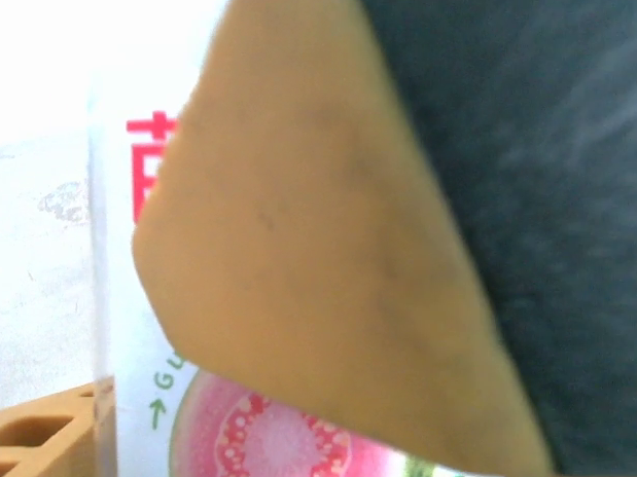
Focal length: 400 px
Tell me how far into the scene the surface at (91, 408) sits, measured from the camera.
75 mm
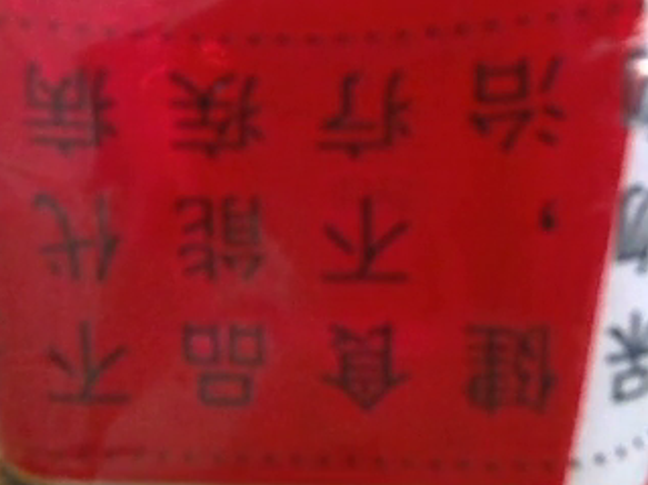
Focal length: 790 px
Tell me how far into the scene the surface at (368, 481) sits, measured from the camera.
53 mm
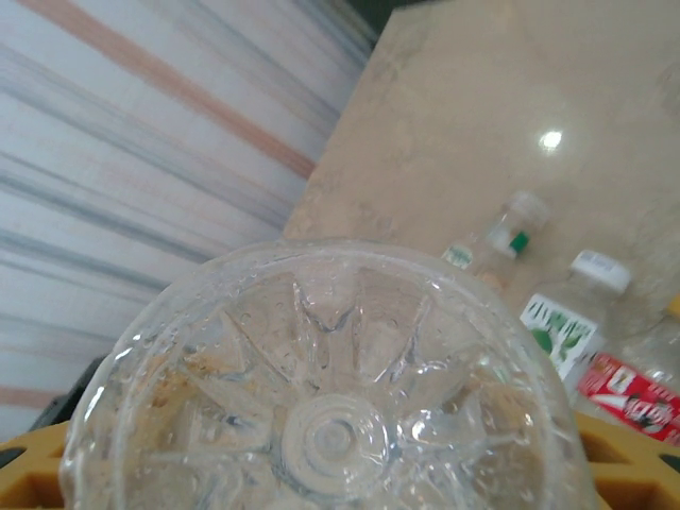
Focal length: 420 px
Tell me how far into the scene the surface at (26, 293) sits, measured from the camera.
590 mm
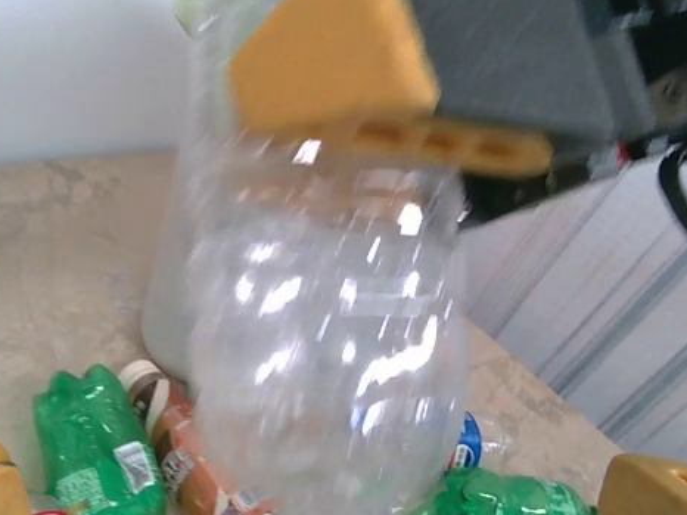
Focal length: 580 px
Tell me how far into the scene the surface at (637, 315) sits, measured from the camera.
681 mm
